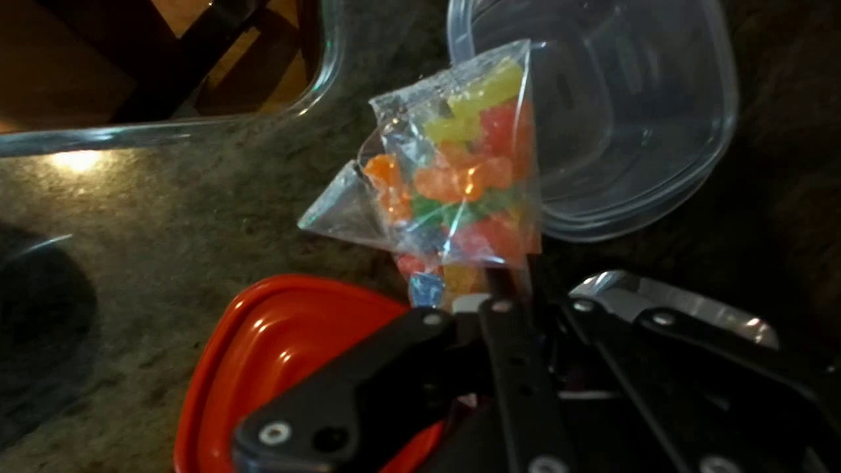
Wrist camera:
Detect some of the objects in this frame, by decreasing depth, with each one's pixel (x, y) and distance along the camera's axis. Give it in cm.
clear plastic container: [636, 101]; 32.8 cm
red plastic container: [279, 330]; 29.6 cm
silver metal object: [624, 294]; 28.6 cm

